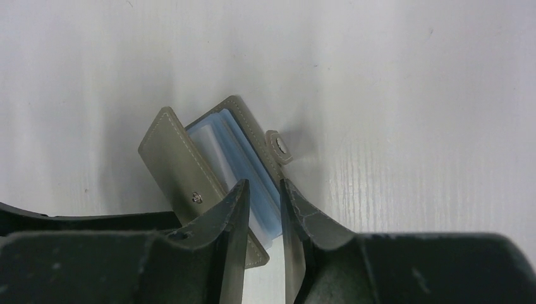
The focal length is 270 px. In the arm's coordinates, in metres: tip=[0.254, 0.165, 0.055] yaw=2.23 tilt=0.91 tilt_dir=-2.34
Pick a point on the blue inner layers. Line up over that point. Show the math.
Blue inner layers: at (253, 159)
Going straight down, the gripper lands at: (270, 180)
Offset right in the image: about -0.011 m
Offset up in the image: about 0.014 m
Image right, in the arm's axes = (cos(yaw), sin(yaw)) = (cos(2.23), sin(2.23)) = (-0.612, 0.790)
Image up, in the arm's axes = (-sin(yaw), cos(yaw)) = (-0.790, -0.612)
Move = offset right * image right + offset up * image up = -0.011 * (-0.612, 0.790) + 0.014 * (-0.790, -0.612) = (-0.004, -0.017) m
Target = tip + move = (0.254, 0.165) + (-0.004, -0.017) = (0.250, 0.148) m
Length of the move = sqrt((-0.004)^2 + (-0.017)^2) = 0.017 m
Lined up to begin with (within 0.02 m)? 0.017 < 0.02, so yes
